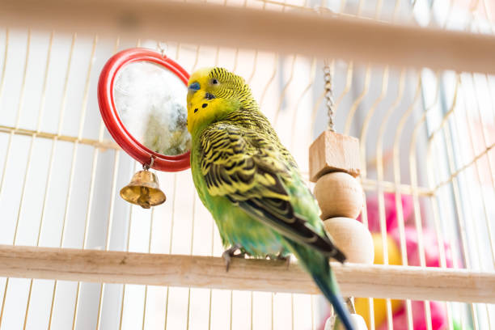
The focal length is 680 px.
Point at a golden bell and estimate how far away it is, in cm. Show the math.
Location: (143, 190)
Endpoints: (124, 187), (166, 197)
Apparent size = sqrt((166 - 124)**2 + (197 - 187)**2) = 43 px
Physical size ~ 2.3 cm
Distance from the camera = focal length * physical size / apparent size = 680 * 2.3 / 43 = 36.4 cm
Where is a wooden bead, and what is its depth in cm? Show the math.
Location: (334, 155)
Endpoints: (309, 161), (358, 150)
Apparent size = sqrt((358 - 309)**2 + (161 - 150)**2) = 50 px
Physical size ~ 2.9 cm
Distance from the camera = focal length * physical size / apparent size = 680 * 2.9 / 50 = 39.4 cm
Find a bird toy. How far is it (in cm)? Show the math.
Location: (340, 193)
Endpoints: (326, 62), (360, 329)
Apparent size = sqrt((360 - 326)**2 + (329 - 62)**2) = 269 px
Physical size ~ 14.9 cm
Distance from the camera = focal length * physical size / apparent size = 680 * 14.9 / 269 = 37.7 cm
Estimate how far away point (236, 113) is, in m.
0.382
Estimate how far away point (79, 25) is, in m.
0.186
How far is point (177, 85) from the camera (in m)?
0.412
